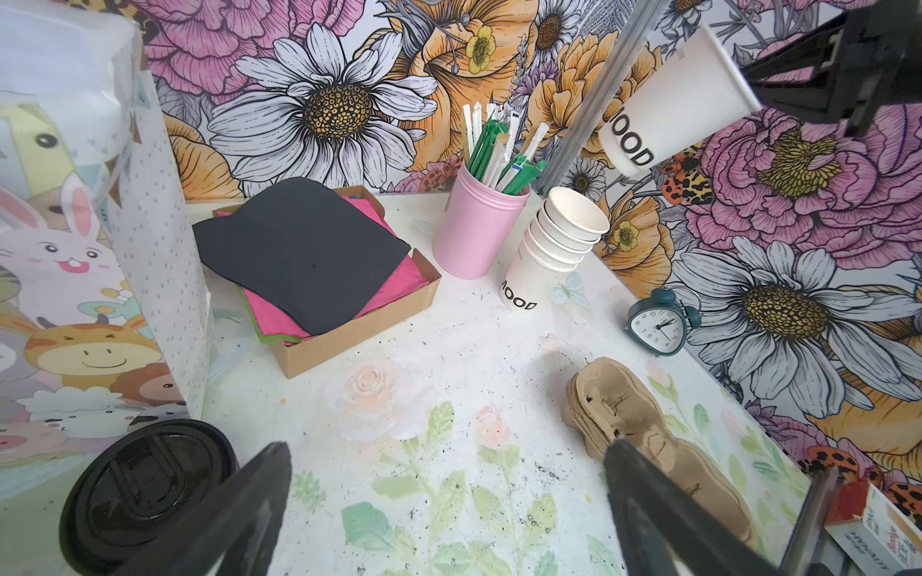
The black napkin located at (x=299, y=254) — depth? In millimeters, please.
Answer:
374
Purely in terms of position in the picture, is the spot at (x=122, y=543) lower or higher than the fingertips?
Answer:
lower
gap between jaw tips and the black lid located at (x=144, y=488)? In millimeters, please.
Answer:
237
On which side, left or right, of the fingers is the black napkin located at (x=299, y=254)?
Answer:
left
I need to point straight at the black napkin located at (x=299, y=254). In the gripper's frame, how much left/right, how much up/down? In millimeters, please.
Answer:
174 left, 57 down
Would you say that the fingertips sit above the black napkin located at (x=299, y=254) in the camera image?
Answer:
no
